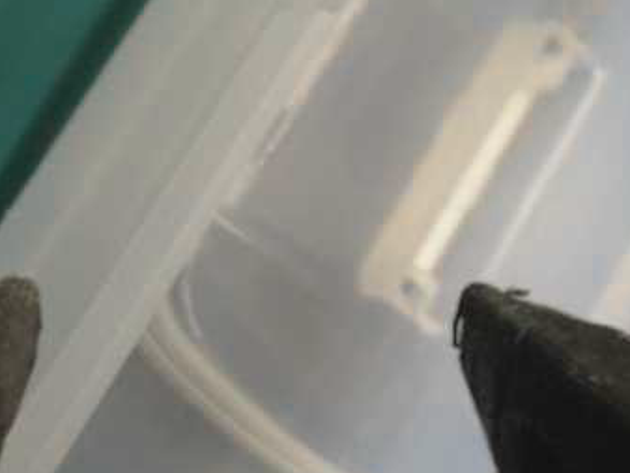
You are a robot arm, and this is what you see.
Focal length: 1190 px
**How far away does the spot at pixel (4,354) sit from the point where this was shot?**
The spot at pixel (4,354) sits about 148 millimetres away.

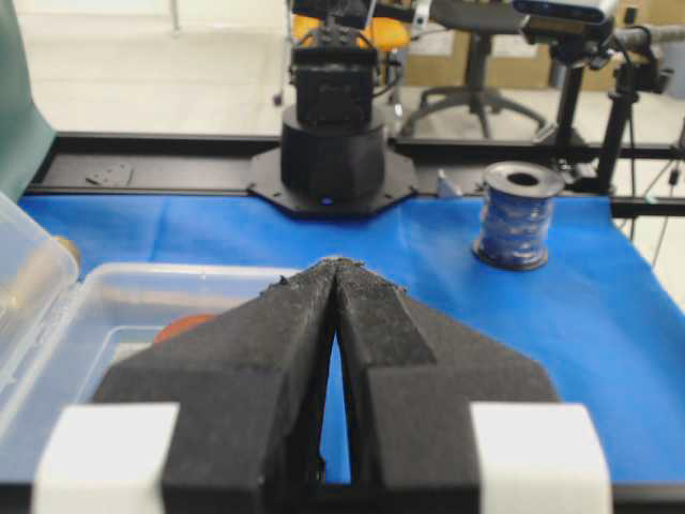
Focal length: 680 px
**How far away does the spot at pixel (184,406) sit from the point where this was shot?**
The spot at pixel (184,406) sits about 89 millimetres away.

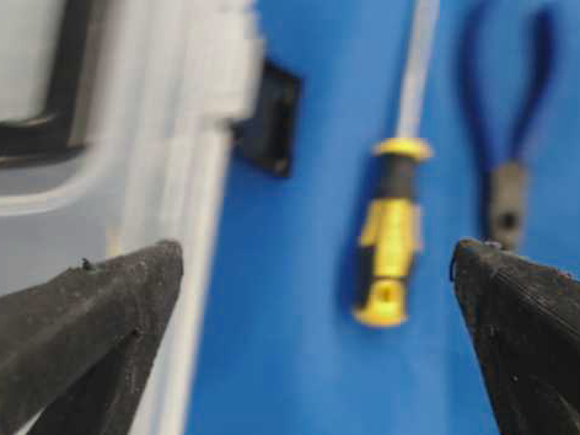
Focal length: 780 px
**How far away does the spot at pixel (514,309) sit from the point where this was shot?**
The spot at pixel (514,309) sits about 125 millimetres away.

